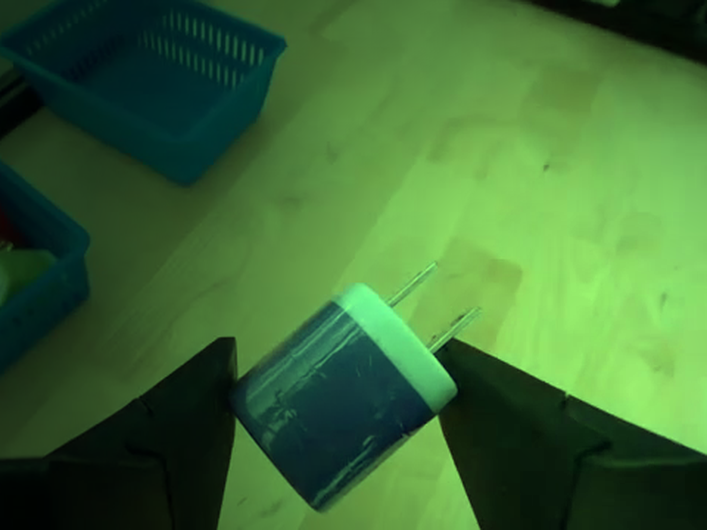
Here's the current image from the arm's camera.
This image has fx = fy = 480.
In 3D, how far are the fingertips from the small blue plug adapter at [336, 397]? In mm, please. Around 28 mm
